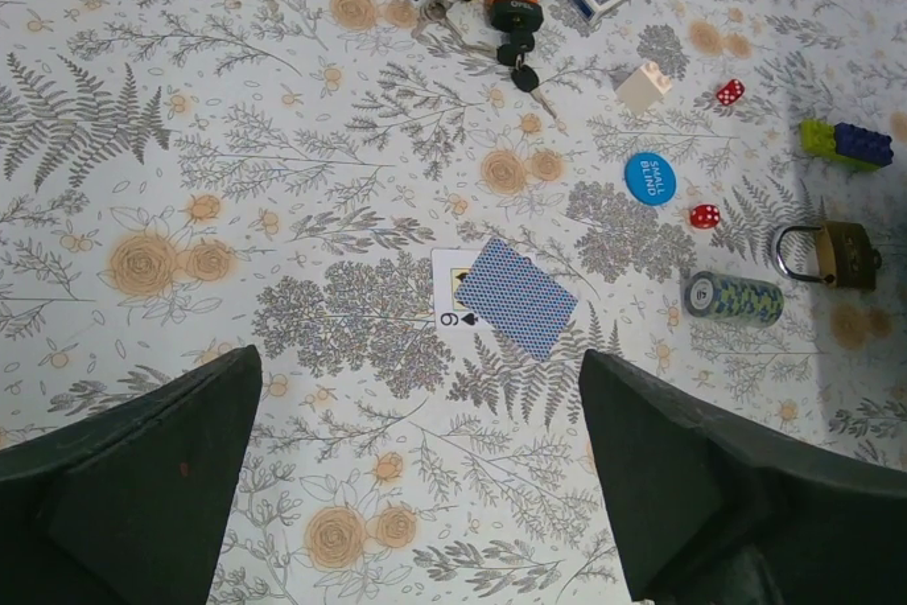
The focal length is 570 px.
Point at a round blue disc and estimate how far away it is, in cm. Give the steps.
Pixel: (652, 177)
Edges: (650, 152), (650, 205)
Apparent size = 205 - 152 = 53 px
Physical size ≈ 4.9 cm
Depth = focal length · physical size / apparent size = 570 · 4.9 / 53 = 52.7 cm
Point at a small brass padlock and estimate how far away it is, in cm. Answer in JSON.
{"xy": [842, 252], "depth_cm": 52.9}
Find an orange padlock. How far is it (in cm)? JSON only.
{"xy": [515, 0], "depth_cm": 48.1}
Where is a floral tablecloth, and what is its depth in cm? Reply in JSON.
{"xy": [131, 169], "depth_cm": 38.7}
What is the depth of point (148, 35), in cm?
41.2
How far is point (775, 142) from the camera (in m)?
0.563
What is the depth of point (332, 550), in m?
0.367
